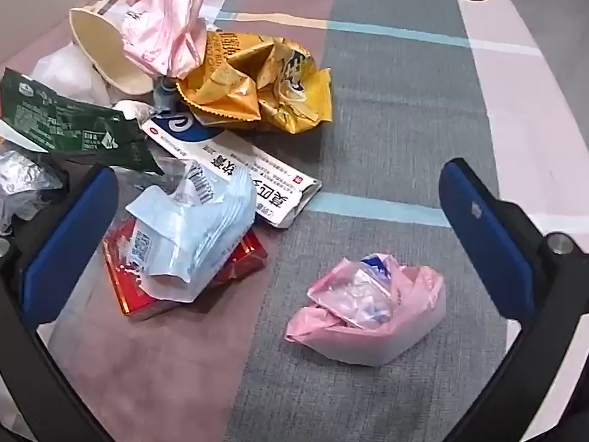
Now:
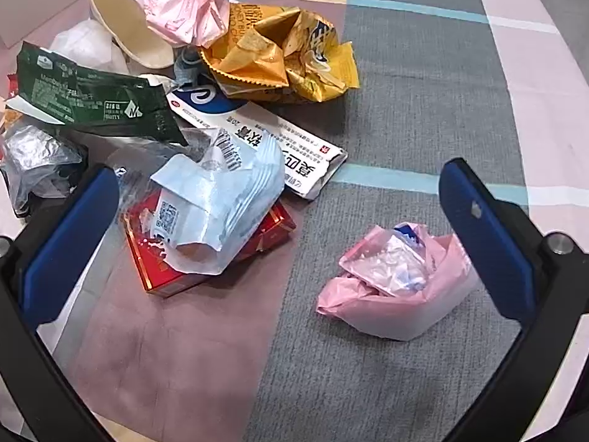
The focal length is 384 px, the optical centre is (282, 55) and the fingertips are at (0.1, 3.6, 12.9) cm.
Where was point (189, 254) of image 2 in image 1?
[162, 282]
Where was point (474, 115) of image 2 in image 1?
[452, 142]
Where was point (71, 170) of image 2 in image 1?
[53, 194]
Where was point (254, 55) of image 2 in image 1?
[227, 89]
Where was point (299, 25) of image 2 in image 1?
[273, 57]
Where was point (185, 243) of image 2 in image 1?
[156, 274]
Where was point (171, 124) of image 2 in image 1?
[146, 155]
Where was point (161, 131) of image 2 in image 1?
[137, 161]
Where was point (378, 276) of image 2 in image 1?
[345, 308]
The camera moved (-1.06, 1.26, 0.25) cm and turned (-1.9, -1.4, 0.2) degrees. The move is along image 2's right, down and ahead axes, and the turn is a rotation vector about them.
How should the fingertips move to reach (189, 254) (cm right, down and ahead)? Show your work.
In image 1: (162, 282)
Lens distortion: too large to triangulate
Depth by eye: about 16.4 cm
Right of the camera: about -4.5 cm
Down from the camera: about 9.7 cm
Offset = (right, down, depth) - fingertips = (-4.5, 9.7, 16.4) - (0.1, 3.6, 12.9) = (-4.6, 6.1, 3.5) cm
Would closing now pinch that exact spot? no
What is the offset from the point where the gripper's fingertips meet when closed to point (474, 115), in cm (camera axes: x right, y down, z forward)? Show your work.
In image 1: (452, 142)
Lens distortion: too large to triangulate
Depth by eye: about 28.0 cm
Right of the camera: about 15.5 cm
Down from the camera: about 4.9 cm
Offset = (right, down, depth) - fingertips = (15.5, 4.9, 28.0) - (0.1, 3.6, 12.9) = (15.4, 1.3, 15.1) cm
Would closing now pinch that exact spot? no
